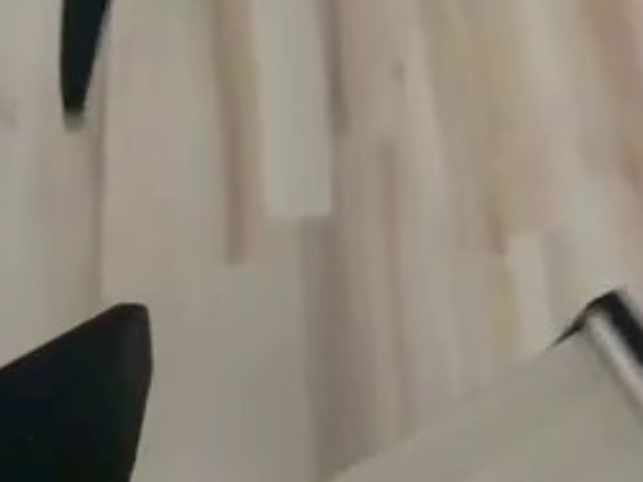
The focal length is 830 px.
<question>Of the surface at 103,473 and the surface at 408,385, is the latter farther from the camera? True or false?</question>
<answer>True.</answer>
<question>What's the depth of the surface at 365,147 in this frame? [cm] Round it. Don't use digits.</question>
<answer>Fifty-one centimetres.</answer>
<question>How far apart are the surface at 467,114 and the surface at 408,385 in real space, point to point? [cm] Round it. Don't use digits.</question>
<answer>Eighteen centimetres.</answer>
